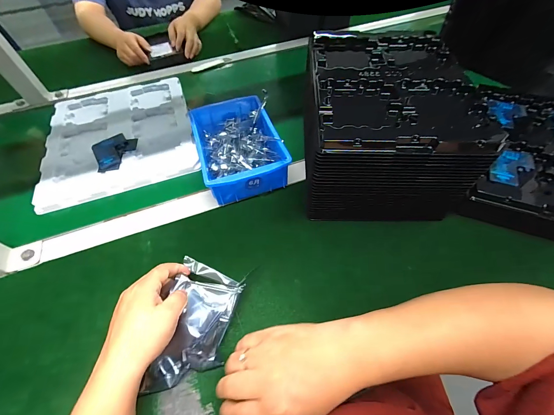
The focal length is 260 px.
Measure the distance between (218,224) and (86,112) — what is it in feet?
1.56

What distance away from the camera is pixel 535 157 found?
410 mm

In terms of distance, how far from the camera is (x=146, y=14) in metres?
0.93

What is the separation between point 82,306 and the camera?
1.137ft

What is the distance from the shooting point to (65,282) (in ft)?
1.20

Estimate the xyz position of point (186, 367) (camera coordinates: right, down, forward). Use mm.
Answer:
(-102, 180, 296)

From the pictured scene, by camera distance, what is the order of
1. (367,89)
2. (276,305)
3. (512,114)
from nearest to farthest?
(276,305)
(367,89)
(512,114)

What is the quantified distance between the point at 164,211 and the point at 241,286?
200mm

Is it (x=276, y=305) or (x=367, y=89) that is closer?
(x=276, y=305)

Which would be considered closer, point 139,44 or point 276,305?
point 276,305

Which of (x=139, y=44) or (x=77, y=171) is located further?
(x=139, y=44)

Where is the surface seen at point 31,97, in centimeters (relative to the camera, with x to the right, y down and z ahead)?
(-57.8, -26.0, 62.2)

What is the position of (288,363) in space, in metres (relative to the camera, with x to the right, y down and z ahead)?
(0.009, 0.131, 0.222)

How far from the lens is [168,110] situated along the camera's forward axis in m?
0.58

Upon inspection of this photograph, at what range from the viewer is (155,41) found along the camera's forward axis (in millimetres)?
745

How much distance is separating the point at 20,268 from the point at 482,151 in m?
0.63

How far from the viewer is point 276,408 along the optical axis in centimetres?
20.7

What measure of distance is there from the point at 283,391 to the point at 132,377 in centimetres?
13.8

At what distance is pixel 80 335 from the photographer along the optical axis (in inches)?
12.95

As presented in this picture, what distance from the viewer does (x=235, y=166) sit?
0.43 meters

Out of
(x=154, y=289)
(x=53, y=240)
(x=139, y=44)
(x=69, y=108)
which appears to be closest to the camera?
(x=154, y=289)

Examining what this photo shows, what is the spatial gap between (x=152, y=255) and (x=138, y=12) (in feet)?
3.18

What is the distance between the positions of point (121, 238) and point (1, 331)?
17.0 cm
